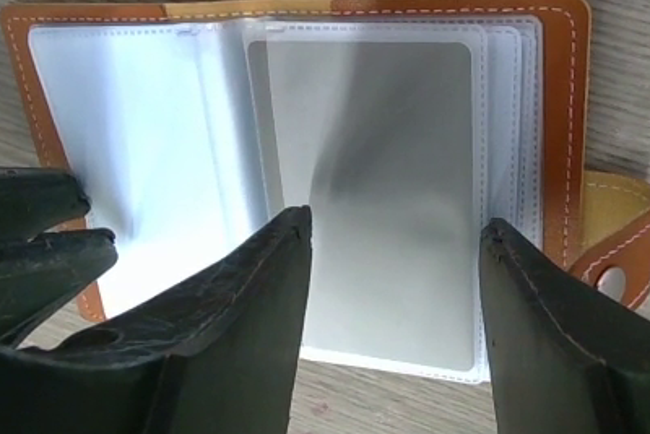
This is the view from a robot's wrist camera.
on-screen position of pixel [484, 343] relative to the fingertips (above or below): below
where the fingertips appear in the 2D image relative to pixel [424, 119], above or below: below
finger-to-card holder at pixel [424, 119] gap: 27 millimetres
